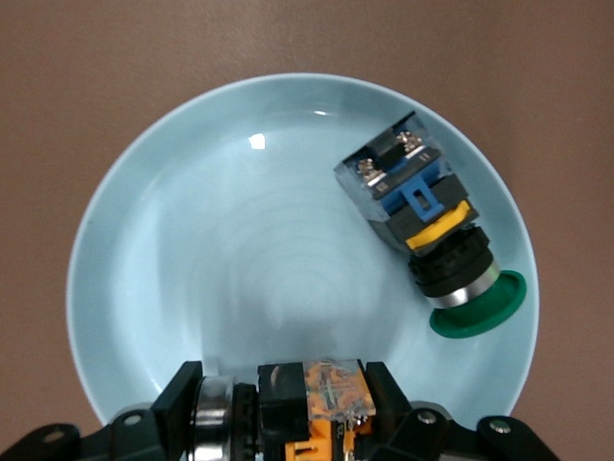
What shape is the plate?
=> The plate is round.
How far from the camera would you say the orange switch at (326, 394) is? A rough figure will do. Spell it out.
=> thirteen centimetres
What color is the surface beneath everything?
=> It is a plain brown surface.
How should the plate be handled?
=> Keep it level and lift gently.
